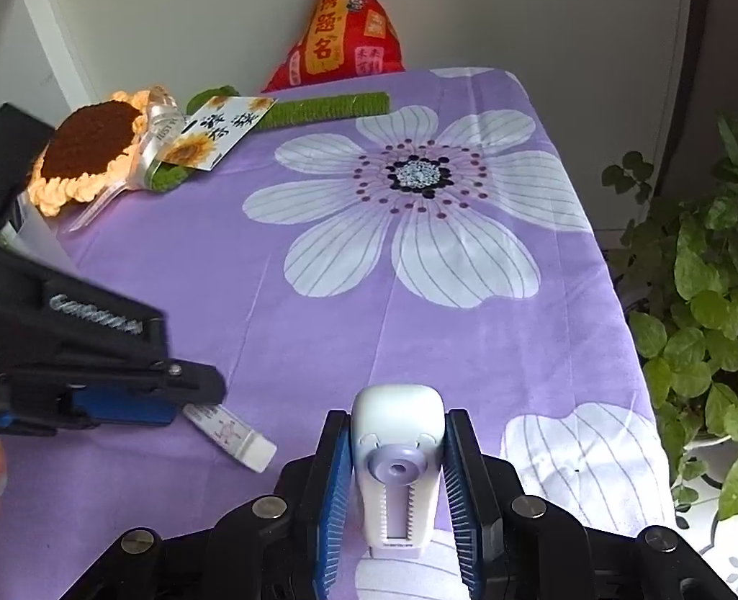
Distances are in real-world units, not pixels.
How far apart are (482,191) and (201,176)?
0.25 metres

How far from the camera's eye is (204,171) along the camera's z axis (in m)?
0.38

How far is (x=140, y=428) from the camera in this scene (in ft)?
0.71

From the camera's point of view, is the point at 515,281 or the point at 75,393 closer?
the point at 75,393

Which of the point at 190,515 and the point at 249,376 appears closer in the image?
the point at 190,515

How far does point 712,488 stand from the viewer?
20.91 inches

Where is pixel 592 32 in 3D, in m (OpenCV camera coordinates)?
(0.350, -0.434, 0.553)

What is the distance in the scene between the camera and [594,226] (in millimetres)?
855

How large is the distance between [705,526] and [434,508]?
719mm

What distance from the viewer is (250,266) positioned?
28.5 cm

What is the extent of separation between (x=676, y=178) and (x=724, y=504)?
709mm

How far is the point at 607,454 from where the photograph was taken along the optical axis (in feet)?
0.54

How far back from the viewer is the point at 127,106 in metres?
0.41

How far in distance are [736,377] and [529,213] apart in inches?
15.08

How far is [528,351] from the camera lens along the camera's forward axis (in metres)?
0.21

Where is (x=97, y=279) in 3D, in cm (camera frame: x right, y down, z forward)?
(-22.1, -1.7, 31.3)

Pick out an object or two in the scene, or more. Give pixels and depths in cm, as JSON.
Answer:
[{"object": "correction tape", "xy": [397, 464], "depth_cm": 10.6}, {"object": "tablecloth", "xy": [330, 322], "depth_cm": 24.2}]

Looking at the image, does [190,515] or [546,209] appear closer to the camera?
[190,515]
